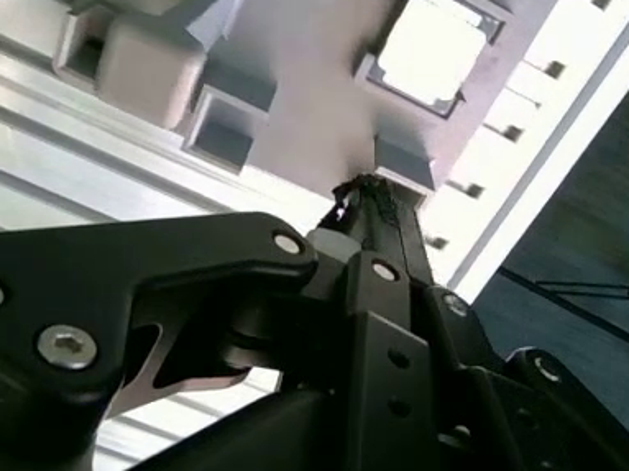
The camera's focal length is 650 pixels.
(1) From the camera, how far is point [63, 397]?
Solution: 2.7 inches
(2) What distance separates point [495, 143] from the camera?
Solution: 14.4 inches
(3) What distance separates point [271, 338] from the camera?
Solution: 4.3 inches
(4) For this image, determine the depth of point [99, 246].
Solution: 3.6 inches
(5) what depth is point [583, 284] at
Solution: 48.6 inches
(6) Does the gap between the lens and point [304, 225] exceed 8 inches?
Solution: yep
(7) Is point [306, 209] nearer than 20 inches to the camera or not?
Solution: yep
